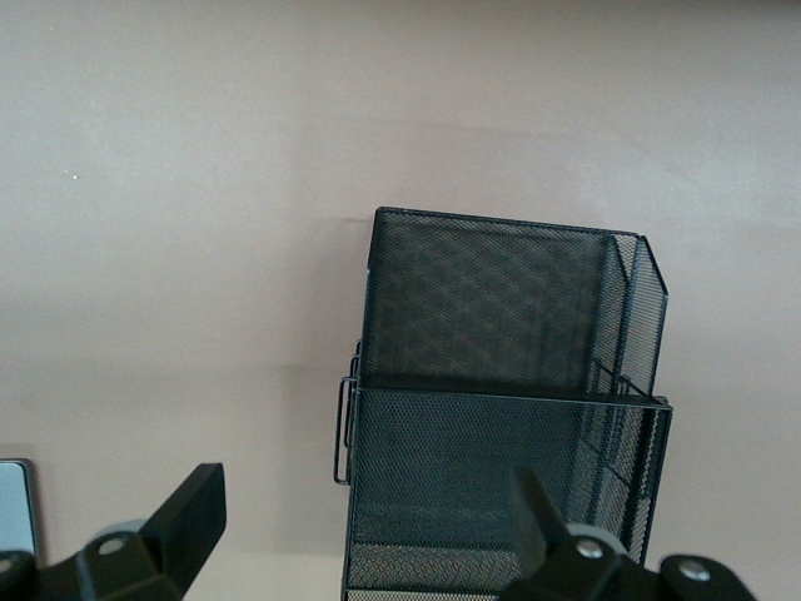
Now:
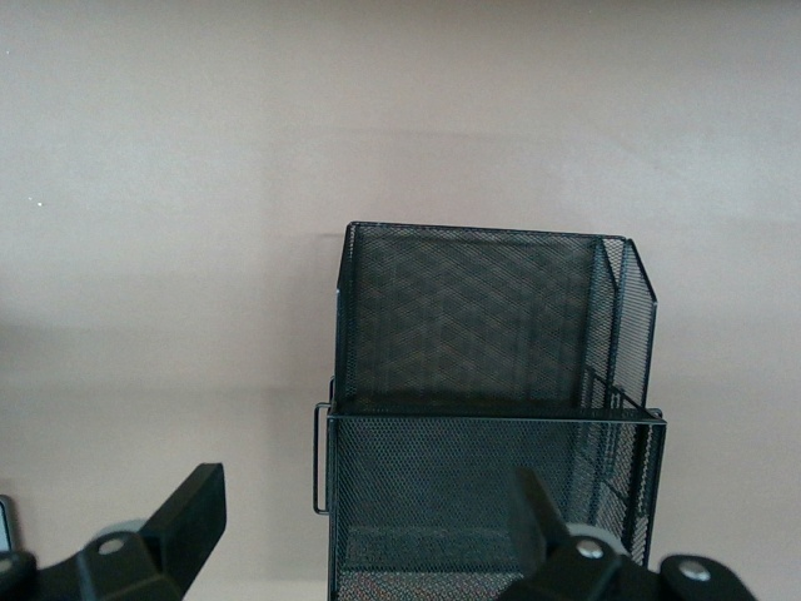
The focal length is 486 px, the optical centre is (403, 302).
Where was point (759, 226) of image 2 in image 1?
[763, 230]
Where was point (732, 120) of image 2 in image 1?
[744, 128]
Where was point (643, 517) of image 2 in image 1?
[646, 499]
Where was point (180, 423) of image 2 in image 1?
[201, 397]
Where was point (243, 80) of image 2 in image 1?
[278, 66]
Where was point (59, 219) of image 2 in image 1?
[92, 193]
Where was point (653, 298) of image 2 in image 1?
[665, 292]
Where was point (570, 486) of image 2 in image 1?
[572, 472]
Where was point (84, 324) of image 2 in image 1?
[111, 297]
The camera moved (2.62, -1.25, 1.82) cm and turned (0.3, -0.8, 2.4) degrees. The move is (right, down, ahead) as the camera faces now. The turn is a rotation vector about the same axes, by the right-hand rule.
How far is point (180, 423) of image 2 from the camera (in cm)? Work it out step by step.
Same point in image 1: (201, 397)
Lens distortion: small
Corrected for the turn = (201, 397) rotated by (-0.3, 0.8, -2.4) degrees = (213, 407)
Shift in x = 213 - 180 = 33 px
Pixels from centre = 213 - 403 = -190 px
Depth = (focal length * move right - pixels from centre * move ahead) / shift = (486 * 2.62 - (-190) * 1.82) / 33 = (1273.32 - (-345.8)) / 33 = 1619.12 / 33 = 49.1 cm
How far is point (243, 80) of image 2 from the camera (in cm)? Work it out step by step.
Same point in image 1: (278, 66)
Lens distortion: small
Corrected for the turn = (278, 66) rotated by (-0.3, 0.8, -2.4) degrees = (276, 75)
Shift in x = 276 - 243 = 33 px
Pixels from centre = 276 - 403 = -127 px
Depth = (focal length * move right - pixels from centre * move ahead) / shift = (486 * 2.62 - (-127) * 1.82) / 33 = (1273.32 - (-231.14)) / 33 = 1504.46 / 33 = 45.6 cm
